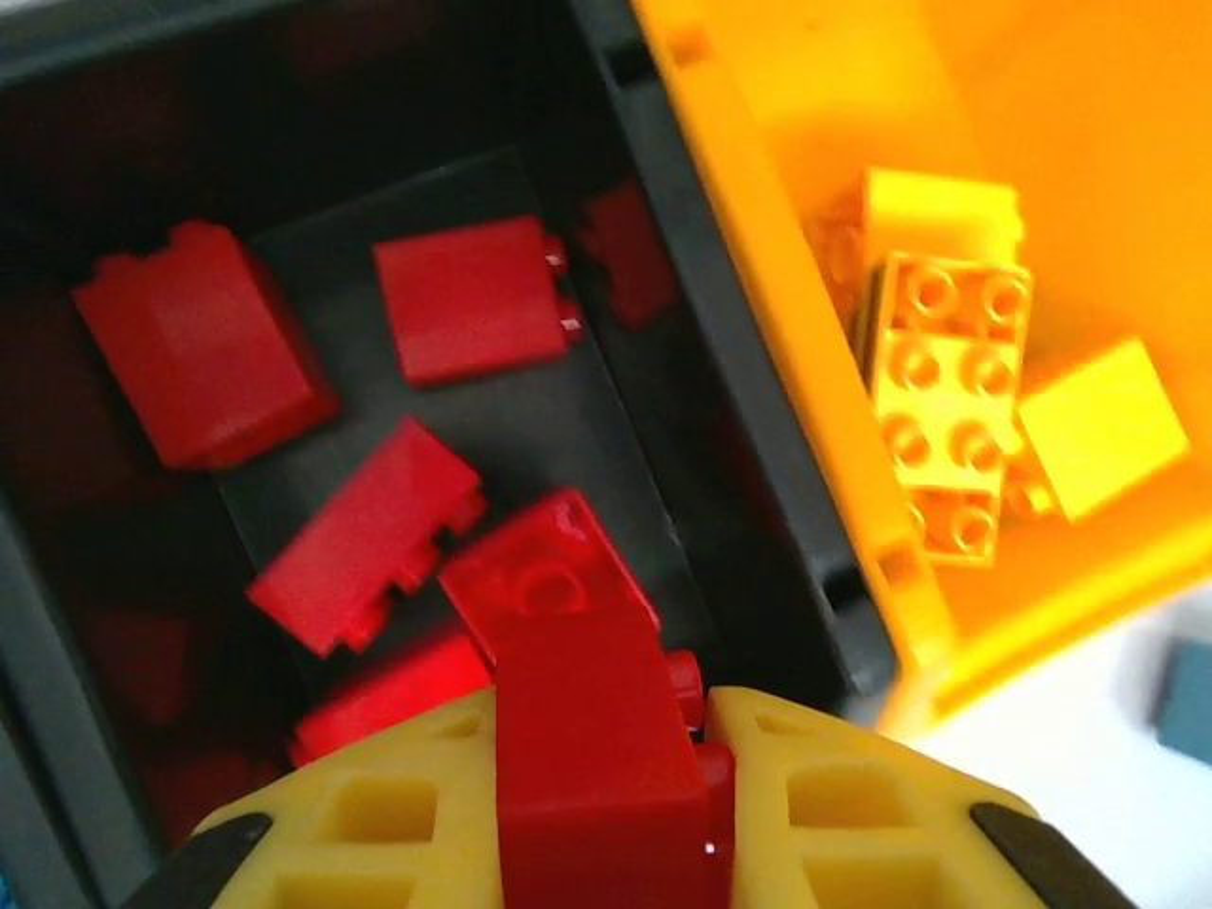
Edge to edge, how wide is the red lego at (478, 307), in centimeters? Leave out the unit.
3.8
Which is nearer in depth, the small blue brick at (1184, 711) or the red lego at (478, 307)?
red lego
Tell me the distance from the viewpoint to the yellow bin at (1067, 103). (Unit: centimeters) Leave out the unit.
18.0
